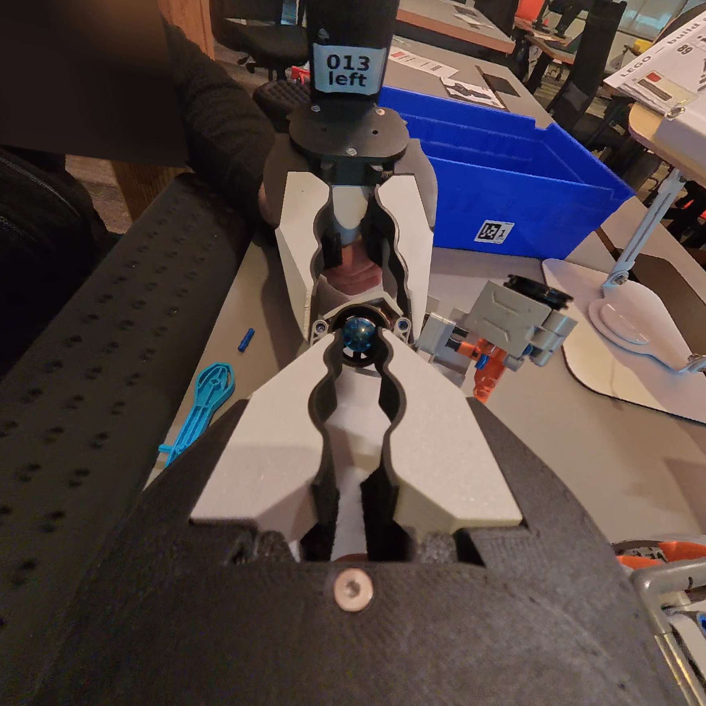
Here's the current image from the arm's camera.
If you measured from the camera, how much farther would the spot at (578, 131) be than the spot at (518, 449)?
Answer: 2.120 m more distance.
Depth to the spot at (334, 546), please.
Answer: Maybe 0.192 m.
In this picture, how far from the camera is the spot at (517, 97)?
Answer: Its depth is about 1.134 m.
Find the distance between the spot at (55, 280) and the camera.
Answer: It's 0.250 m away.
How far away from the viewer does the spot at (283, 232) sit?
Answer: Roughly 0.173 m.
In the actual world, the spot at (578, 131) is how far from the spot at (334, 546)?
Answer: Close to 2.966 m.
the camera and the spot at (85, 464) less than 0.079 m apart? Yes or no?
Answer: no
